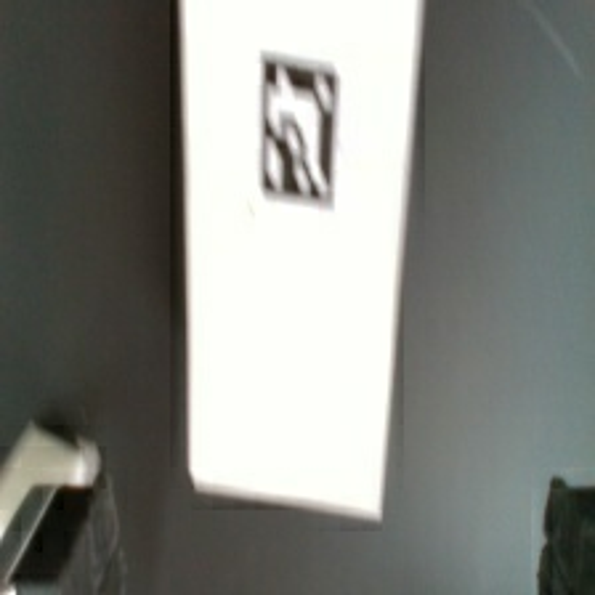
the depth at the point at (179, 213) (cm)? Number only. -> 14.2
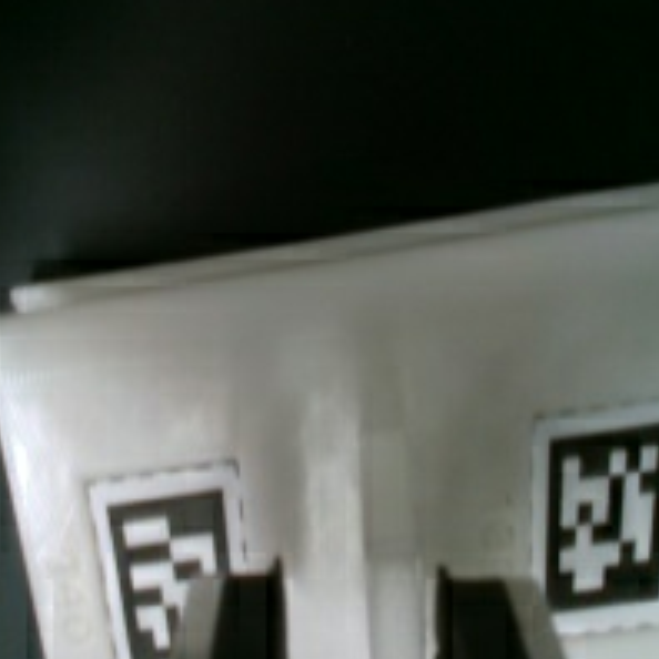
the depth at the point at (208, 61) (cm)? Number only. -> 8.6
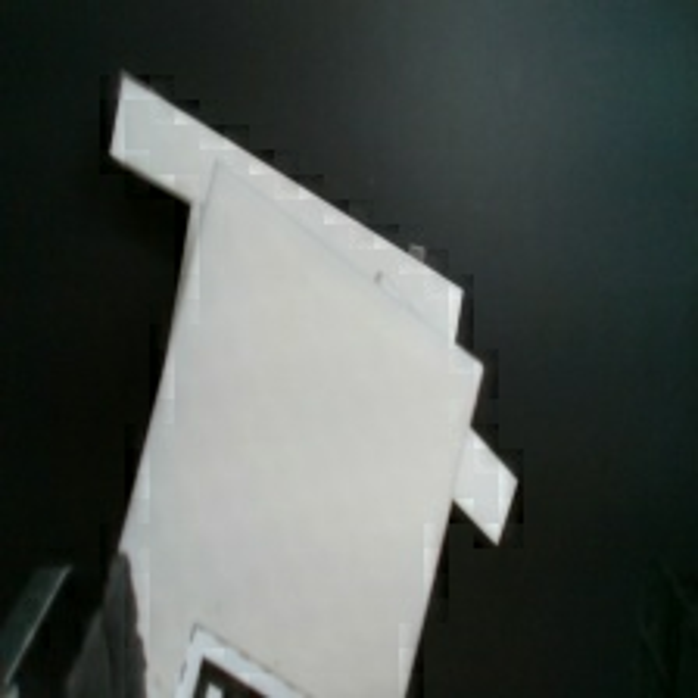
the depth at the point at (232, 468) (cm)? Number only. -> 9.4
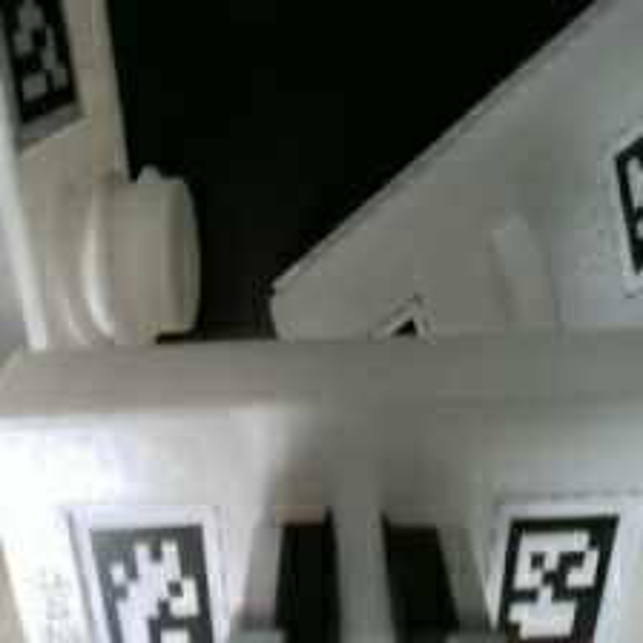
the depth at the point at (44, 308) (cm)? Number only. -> 9.3
